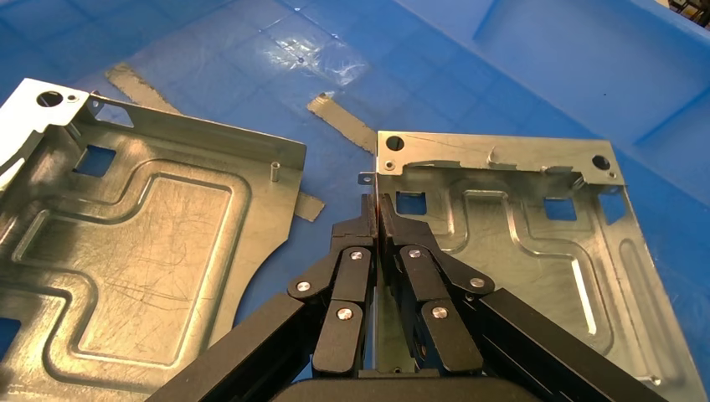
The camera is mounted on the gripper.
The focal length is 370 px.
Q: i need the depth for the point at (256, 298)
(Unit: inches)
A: 5.6 inches
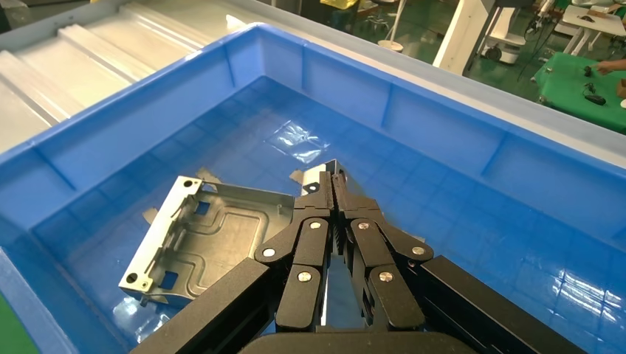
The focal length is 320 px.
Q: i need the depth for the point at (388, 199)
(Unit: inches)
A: 12.1 inches
